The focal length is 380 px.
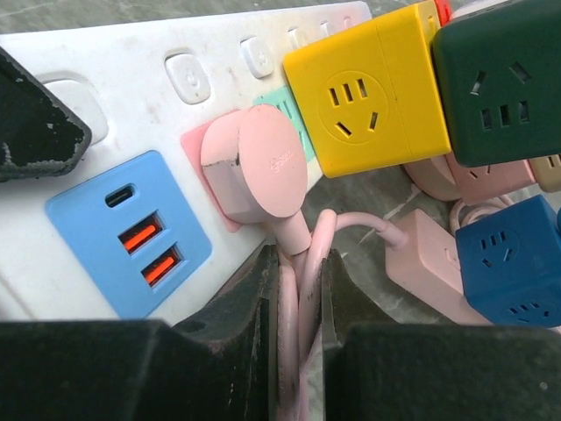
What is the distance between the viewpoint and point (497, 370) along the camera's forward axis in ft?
0.097

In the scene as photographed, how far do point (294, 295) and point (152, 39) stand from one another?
8.8 centimetres

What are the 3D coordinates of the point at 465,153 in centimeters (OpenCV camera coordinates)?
(7.4, -2.3, 14.4)

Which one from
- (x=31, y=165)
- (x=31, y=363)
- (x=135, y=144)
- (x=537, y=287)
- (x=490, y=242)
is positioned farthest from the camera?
(x=490, y=242)

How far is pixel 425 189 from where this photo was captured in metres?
0.316

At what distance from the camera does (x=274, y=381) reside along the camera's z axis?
98 millimetres

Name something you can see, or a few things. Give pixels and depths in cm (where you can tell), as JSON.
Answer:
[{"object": "pink cable", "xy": [361, 222]}, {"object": "blue USB panel", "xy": [130, 228], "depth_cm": 10.0}]

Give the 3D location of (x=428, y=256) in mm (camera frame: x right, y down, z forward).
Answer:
(88, 28, 219)

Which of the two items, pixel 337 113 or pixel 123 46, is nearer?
pixel 123 46

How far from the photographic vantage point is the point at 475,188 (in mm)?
283

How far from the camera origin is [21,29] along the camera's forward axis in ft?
0.721

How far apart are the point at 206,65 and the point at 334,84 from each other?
0.052 metres

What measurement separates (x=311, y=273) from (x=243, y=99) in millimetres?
66

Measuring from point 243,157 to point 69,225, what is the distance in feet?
0.152

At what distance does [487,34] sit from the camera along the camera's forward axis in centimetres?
12.4

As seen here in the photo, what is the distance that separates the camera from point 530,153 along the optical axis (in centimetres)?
13.4

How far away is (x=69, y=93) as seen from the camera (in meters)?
0.092

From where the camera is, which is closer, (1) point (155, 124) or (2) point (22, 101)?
(2) point (22, 101)
